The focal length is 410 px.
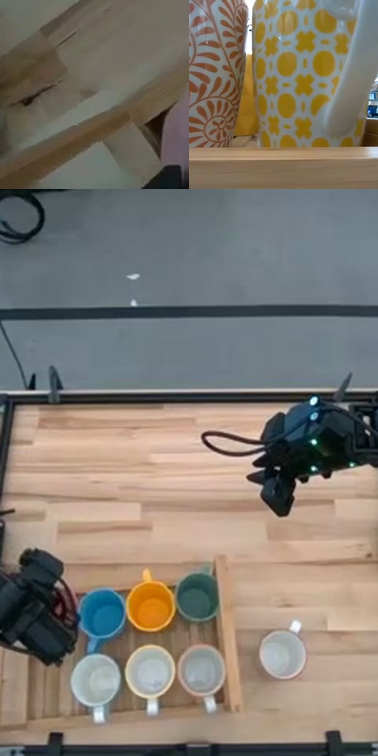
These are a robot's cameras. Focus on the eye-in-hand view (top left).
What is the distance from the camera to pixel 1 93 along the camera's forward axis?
251 mm

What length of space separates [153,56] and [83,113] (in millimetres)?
51

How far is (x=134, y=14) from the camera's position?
214mm

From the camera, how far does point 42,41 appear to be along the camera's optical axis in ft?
0.775

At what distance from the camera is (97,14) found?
222 mm

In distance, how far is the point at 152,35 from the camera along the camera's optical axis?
8.32 inches

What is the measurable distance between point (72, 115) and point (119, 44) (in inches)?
1.90

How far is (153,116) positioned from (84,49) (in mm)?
53

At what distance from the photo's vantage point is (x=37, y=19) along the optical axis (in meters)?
0.236

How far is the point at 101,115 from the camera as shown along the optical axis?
200mm

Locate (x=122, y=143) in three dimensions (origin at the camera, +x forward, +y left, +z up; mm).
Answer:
(209, -14, -25)

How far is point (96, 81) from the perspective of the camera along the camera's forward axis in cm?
22.7

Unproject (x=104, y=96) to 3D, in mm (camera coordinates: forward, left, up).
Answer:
(226, -6, -1)

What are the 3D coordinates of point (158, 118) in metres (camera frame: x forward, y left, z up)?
(0.210, -0.033, -0.012)

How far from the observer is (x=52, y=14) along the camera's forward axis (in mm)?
232
